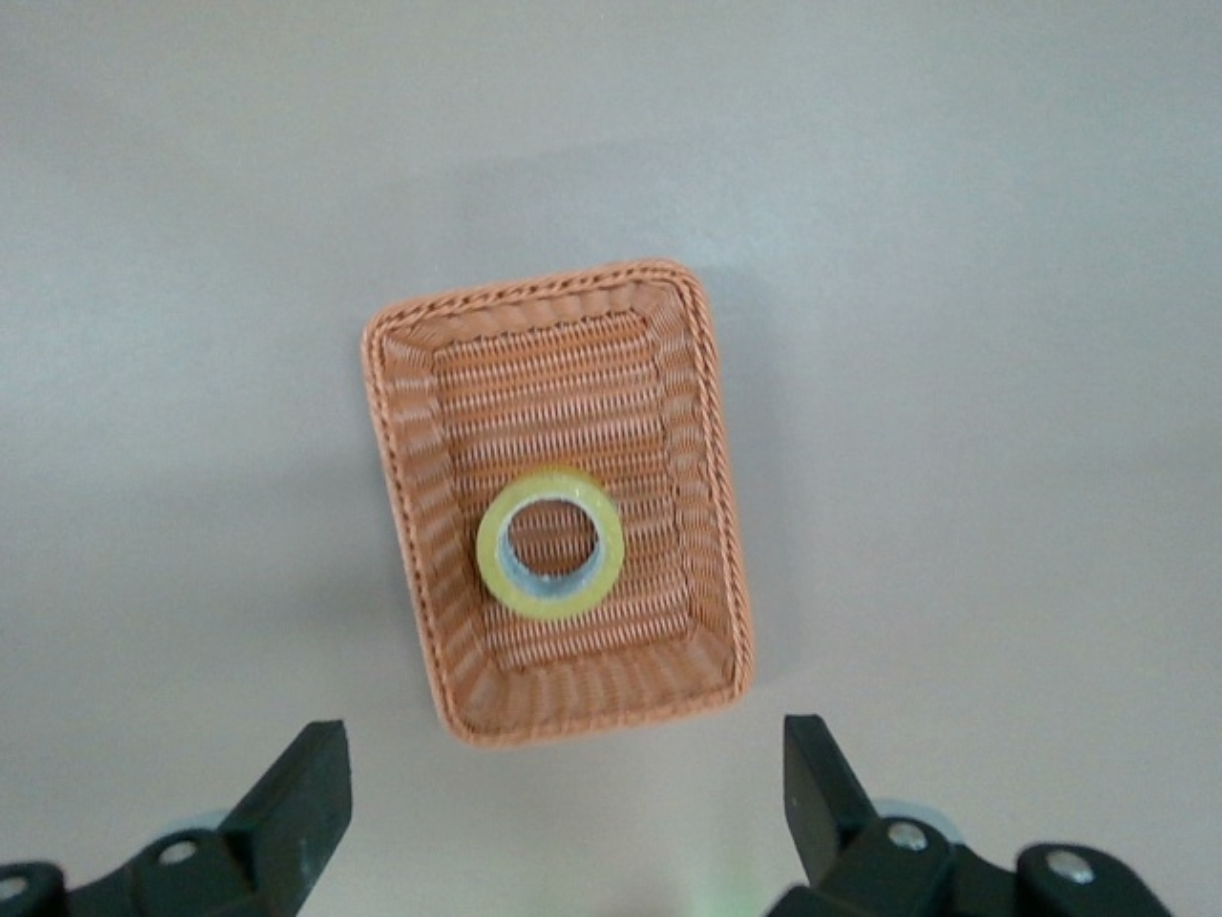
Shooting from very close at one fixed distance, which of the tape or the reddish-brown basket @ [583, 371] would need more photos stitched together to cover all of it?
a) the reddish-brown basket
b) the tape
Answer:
a)
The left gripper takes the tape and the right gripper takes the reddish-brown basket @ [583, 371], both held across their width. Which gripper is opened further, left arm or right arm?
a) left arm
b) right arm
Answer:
b)
